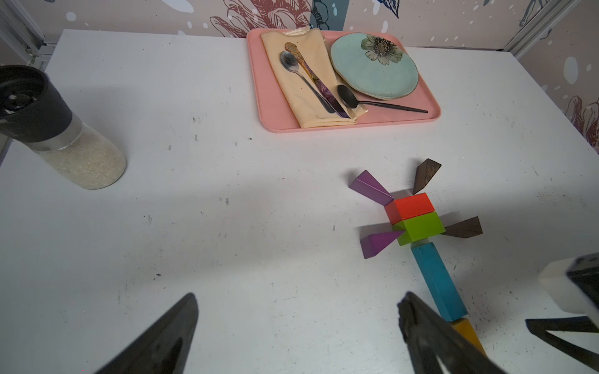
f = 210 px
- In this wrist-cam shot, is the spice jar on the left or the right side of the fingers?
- Left
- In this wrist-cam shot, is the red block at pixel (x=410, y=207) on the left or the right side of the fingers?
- Right
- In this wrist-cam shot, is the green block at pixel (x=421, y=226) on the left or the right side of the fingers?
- Right
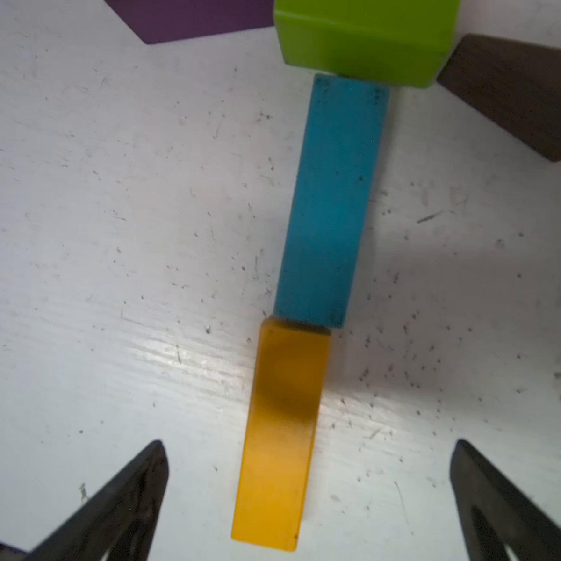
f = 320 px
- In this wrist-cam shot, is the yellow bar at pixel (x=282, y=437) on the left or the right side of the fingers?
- Left
